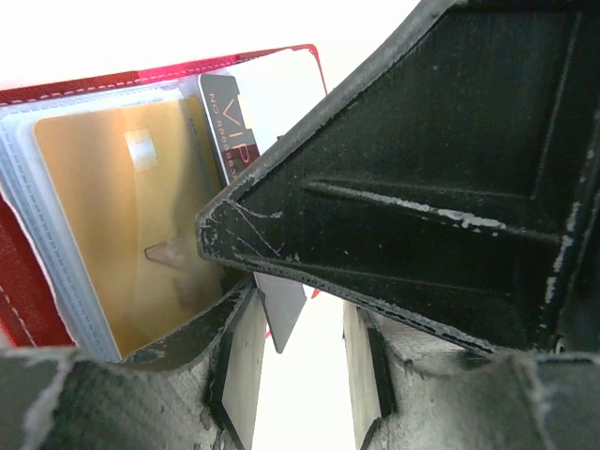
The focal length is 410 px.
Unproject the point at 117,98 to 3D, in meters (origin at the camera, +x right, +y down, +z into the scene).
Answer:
(-0.046, -0.032, 0.102)

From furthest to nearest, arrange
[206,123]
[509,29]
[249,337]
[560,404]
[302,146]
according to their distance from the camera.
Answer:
[206,123] > [249,337] > [302,146] > [509,29] > [560,404]

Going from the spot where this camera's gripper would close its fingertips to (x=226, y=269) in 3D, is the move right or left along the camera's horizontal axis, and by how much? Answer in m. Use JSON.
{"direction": "left", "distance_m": 0.025}

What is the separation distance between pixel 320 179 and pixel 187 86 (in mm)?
63

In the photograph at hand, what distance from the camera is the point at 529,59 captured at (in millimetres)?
61

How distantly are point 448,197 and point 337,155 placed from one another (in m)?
0.02

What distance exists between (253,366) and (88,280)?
0.158 ft

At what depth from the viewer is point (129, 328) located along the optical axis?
10.1 cm

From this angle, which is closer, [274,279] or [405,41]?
[405,41]

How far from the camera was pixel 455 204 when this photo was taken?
73 mm

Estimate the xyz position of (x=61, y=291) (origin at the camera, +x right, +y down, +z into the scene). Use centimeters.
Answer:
(-5.2, 1.5, 8.9)

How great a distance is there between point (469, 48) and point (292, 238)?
5.1 centimetres

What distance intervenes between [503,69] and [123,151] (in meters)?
0.09

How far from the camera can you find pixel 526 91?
6.3 cm

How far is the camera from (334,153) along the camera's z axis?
0.263ft

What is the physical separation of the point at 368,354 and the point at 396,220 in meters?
0.03

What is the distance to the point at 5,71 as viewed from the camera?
0.09 metres

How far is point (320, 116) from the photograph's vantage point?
7.7cm

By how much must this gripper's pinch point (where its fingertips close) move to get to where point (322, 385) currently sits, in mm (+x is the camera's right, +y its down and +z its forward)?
(10, 59, 47)

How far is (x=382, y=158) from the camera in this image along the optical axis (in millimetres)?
77

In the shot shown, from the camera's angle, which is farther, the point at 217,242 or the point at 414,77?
the point at 217,242

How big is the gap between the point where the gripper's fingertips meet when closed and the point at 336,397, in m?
0.09

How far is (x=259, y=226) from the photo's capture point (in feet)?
0.31

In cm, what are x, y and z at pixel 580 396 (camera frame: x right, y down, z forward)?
(2.2, 1.3, 3.0)

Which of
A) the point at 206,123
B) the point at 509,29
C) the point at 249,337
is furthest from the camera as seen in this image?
the point at 206,123

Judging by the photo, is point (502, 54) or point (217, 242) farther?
point (217, 242)

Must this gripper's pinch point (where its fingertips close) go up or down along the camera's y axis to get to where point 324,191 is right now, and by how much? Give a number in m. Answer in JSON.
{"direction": "up", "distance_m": 0.026}
